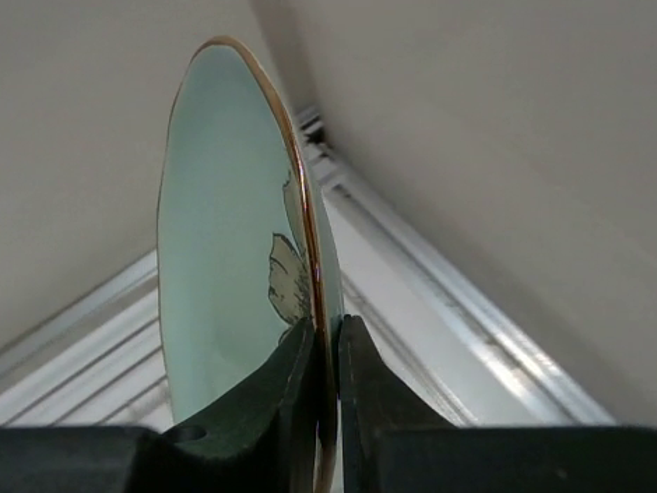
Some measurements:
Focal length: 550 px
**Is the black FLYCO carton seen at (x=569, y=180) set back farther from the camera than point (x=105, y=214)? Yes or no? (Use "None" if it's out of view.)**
None

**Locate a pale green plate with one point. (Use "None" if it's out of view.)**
(x=229, y=239)

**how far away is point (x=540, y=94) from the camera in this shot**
11.1 in

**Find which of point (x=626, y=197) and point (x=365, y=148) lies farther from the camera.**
Point (x=365, y=148)

